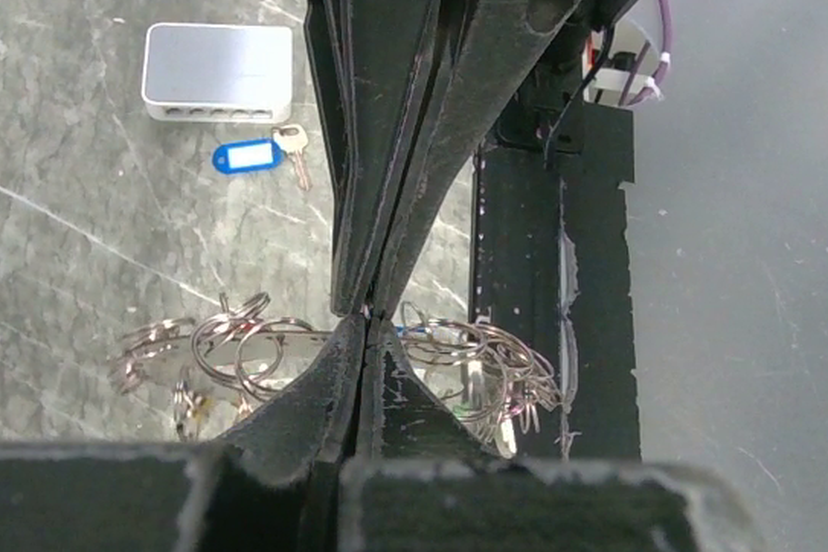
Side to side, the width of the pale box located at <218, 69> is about seven centimetres.
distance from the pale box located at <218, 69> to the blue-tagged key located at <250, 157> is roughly seven centimetres
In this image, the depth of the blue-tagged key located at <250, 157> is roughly forty-seven centimetres.
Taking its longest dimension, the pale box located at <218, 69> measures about eleven centimetres.
